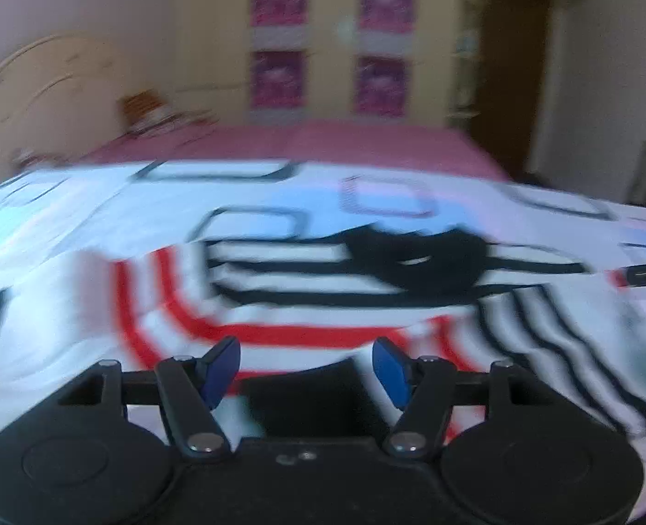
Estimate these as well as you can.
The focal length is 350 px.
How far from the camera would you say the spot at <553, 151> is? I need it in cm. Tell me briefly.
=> Approximately 263.0 centimeters.
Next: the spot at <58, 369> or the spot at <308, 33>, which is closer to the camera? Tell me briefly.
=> The spot at <58, 369>.
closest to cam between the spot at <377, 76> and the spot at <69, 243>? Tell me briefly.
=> The spot at <69, 243> is nearer the lens.
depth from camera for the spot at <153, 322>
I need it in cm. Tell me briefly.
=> That's 20.9 centimeters.
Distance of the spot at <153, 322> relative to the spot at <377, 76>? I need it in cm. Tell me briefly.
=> It comes to 242.3 centimeters.
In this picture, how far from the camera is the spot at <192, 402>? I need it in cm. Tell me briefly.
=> It's roughly 7.2 centimeters from the lens.
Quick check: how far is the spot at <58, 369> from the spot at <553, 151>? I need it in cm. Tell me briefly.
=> Roughly 361.6 centimeters.
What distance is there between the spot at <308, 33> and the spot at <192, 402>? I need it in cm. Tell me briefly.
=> approx 248.3 centimeters
